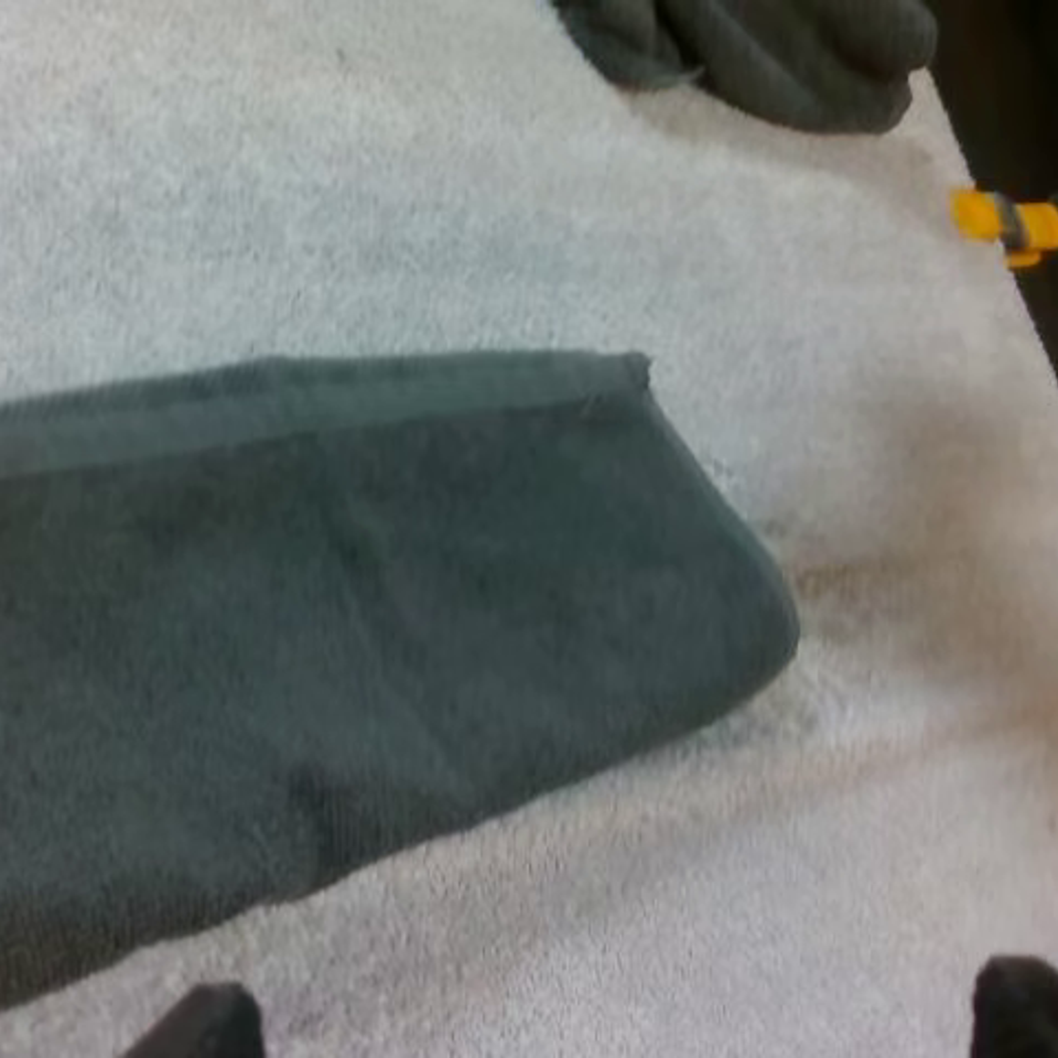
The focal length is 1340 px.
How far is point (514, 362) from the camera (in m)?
0.43
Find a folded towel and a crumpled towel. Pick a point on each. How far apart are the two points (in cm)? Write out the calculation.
Folded towel: pixel (274, 640), depth ≈ 33.4 cm
Crumpled towel: pixel (757, 45), depth ≈ 57.2 cm
Gap in the image plane ≈ 28.2 cm
Depth gap = 57.2 − 33.4 = 23.8 cm
Straight-line distance = √(gap in the image plane² + depth gap²) = √(28.2² + 23.8²) = 36.9 cm
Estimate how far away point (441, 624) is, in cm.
37.9
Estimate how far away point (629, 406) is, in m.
0.45
